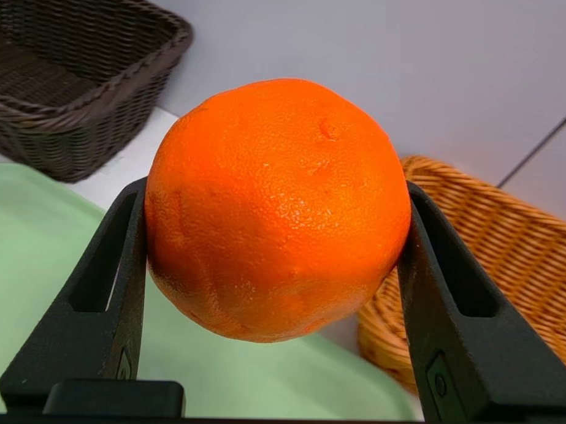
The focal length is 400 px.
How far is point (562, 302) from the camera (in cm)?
33.9
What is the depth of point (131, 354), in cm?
8.7
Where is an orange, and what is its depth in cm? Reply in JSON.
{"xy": [279, 212], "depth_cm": 8.0}
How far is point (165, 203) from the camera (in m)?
0.094
